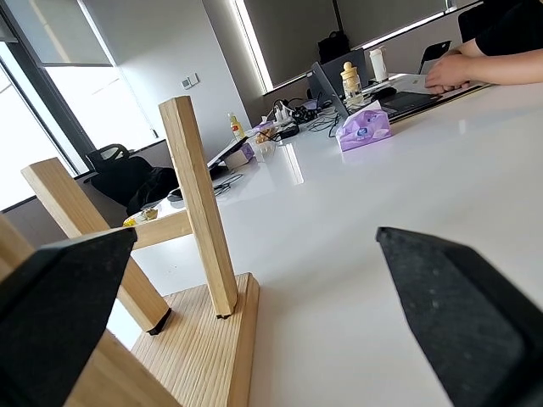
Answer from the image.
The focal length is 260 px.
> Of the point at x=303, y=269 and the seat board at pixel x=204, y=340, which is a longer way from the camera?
the point at x=303, y=269
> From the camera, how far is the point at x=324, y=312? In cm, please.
approx. 24.8 cm
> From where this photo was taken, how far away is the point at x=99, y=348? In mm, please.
approx. 115 mm
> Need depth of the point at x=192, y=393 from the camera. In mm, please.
approx. 201 mm
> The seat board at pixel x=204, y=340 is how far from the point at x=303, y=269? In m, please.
approx. 0.138 m
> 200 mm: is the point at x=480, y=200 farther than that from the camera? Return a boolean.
true
